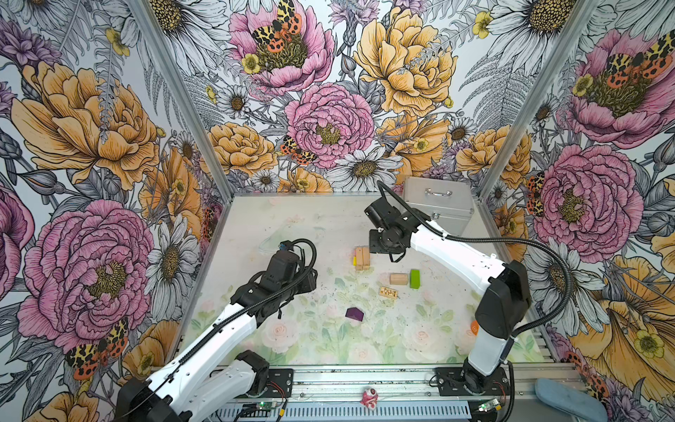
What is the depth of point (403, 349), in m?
0.819
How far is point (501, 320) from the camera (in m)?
0.471
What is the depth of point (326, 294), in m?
0.933
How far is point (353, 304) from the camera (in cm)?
90.5
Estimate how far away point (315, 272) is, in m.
0.797
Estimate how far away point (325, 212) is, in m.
1.168
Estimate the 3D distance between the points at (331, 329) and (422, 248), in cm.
44.7
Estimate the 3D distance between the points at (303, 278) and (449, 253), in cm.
30.7
